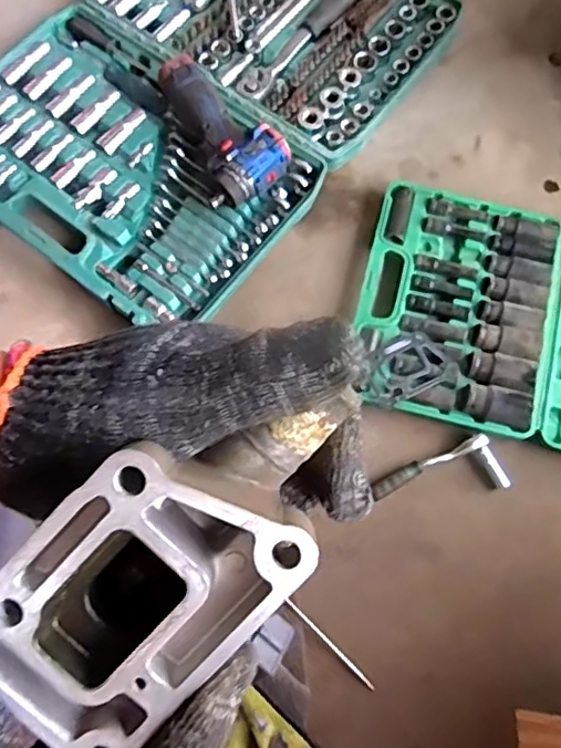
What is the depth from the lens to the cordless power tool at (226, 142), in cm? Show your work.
Opposite edges: (178, 55), (269, 191)
Actual size across the view ≈ 20.7 cm
Apparent size = √((269 - 178)² + (191 - 55)²) = 164 px
Focal length ≈ 640 px
Depth = focal length × actual size / apparent size = 640 × 20.7 / 164 = 80.8 cm
